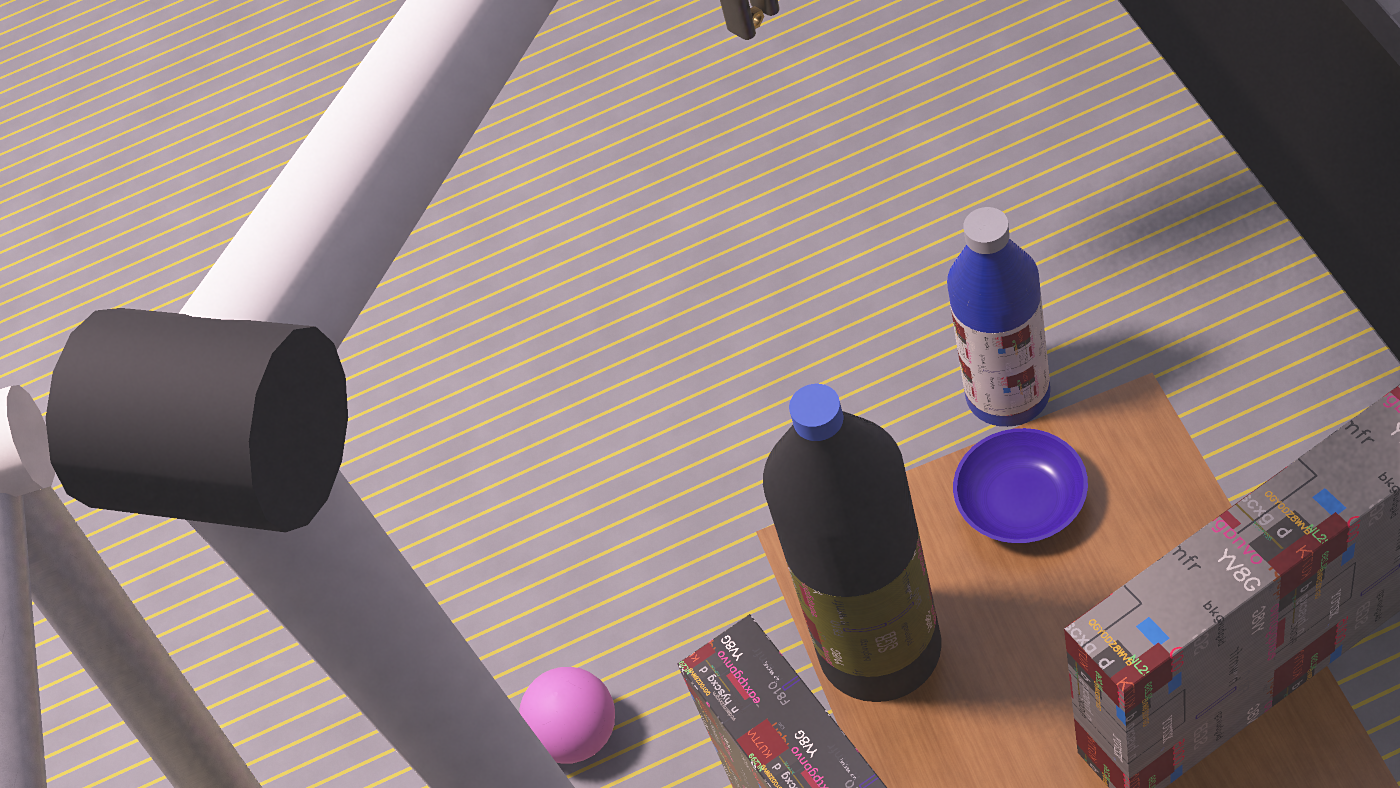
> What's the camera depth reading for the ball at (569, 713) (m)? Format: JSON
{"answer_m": 1.43}
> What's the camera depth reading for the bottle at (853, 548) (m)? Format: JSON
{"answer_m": 1.29}
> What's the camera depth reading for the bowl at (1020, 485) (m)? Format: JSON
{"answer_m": 1.53}
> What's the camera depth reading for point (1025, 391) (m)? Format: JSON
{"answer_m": 1.53}
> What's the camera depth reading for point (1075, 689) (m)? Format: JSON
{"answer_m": 1.32}
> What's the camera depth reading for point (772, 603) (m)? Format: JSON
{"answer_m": 1.52}
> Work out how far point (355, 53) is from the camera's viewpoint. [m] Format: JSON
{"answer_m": 1.92}
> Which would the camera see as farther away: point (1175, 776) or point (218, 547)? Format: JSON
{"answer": "point (1175, 776)"}
